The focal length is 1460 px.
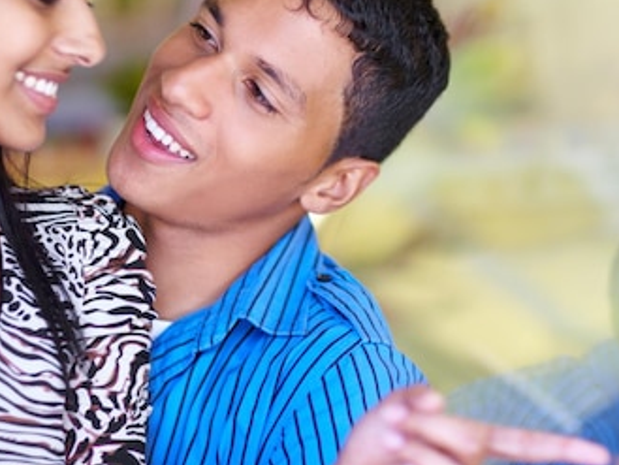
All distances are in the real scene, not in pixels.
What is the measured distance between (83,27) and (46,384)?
11.6 inches

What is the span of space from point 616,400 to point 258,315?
1.45ft

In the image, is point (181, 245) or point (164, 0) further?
point (164, 0)

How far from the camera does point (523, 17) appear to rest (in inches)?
97.1

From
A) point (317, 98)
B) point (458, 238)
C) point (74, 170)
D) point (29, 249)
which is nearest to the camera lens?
point (29, 249)

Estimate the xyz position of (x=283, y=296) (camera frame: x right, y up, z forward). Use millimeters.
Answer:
(-27, -65, 1490)

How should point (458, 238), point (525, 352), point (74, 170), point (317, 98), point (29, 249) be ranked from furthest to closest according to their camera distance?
point (74, 170) → point (458, 238) → point (525, 352) → point (317, 98) → point (29, 249)

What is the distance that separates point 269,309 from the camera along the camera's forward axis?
1463mm

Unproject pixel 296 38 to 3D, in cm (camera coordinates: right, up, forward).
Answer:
(-1, 20, 149)

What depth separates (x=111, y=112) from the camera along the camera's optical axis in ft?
14.5

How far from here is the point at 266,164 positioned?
59.4 inches

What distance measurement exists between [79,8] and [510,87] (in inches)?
57.3

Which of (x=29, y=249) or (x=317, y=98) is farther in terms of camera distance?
(x=317, y=98)

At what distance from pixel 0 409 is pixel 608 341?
0.81 meters

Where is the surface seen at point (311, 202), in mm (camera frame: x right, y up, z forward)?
(2, 33, 1604)

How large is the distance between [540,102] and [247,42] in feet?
3.84

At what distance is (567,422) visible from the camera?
5.50 ft

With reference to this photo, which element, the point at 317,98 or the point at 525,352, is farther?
the point at 525,352

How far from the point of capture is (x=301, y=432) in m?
1.39

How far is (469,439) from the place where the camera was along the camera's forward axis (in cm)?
105

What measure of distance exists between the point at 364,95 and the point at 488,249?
75 cm

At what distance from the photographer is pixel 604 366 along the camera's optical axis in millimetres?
1698

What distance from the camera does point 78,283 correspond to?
129 centimetres
